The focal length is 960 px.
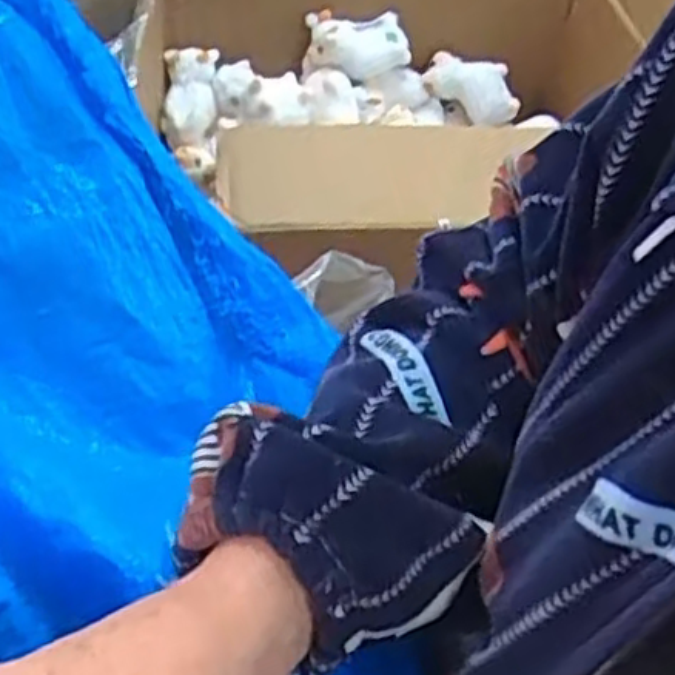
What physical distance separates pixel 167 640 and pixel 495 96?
43.23 inches

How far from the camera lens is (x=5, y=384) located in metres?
0.513

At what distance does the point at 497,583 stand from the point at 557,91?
41.51 inches

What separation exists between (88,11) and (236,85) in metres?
0.226

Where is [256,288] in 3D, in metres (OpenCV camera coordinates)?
(-0.049, -0.029, 0.574)

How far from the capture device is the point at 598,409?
0.903 ft

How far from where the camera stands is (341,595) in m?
0.289

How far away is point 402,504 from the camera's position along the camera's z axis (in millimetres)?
304

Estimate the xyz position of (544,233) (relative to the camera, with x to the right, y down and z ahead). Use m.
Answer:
(0.073, -0.037, 0.340)

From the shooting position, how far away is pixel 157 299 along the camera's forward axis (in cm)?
54.3

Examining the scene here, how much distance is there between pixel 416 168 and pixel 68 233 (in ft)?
1.932

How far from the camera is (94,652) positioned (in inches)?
10.12

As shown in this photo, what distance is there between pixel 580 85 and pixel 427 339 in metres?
0.979

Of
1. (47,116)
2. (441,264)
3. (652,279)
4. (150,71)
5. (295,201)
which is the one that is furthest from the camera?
(150,71)

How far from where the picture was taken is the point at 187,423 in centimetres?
53.5

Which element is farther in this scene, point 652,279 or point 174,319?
point 174,319

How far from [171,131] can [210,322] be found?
0.684 m

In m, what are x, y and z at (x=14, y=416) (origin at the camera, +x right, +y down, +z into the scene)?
(-0.173, 0.043, 0.510)

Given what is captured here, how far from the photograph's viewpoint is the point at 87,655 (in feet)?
0.839

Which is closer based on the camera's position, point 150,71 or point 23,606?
point 23,606

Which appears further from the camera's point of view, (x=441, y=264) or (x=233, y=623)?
(x=441, y=264)

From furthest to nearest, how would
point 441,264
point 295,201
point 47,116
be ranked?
point 295,201 → point 47,116 → point 441,264

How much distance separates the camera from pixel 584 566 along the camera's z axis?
26.2 cm
